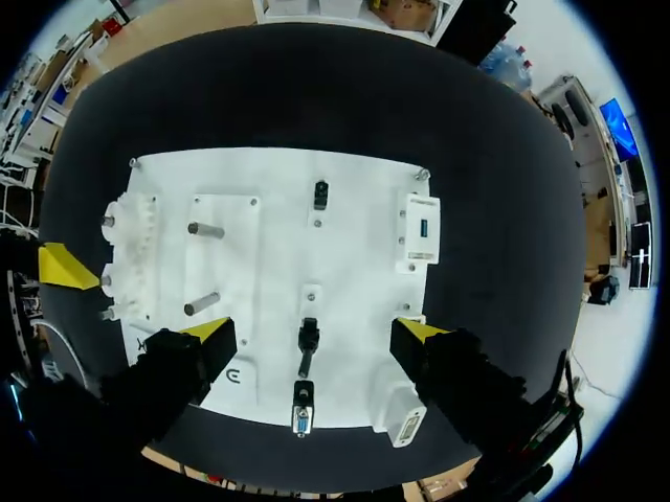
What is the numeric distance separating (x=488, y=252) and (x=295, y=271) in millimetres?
193

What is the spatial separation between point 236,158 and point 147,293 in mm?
149

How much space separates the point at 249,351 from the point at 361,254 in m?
0.122

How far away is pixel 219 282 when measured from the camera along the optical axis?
158 millimetres

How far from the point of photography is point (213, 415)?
0.161m

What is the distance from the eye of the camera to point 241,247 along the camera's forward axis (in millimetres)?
160

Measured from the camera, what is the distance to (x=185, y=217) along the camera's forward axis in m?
0.162

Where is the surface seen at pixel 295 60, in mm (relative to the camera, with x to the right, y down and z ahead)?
(-30, -204, 179)

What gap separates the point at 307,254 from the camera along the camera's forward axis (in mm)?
166

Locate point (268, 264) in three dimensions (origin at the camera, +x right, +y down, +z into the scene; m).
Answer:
(-0.041, 0.014, 0.164)

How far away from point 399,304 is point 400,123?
16.6 centimetres

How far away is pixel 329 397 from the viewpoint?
163 millimetres

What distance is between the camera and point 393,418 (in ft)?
0.403

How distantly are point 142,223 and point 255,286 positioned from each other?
0.389 feet

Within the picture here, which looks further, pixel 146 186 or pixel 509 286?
pixel 509 286

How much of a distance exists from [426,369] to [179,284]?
18.8 centimetres

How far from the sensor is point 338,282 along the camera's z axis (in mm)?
166

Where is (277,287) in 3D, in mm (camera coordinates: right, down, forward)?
(-34, 32, 164)

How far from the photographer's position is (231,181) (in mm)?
165

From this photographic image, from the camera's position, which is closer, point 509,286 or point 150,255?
point 150,255
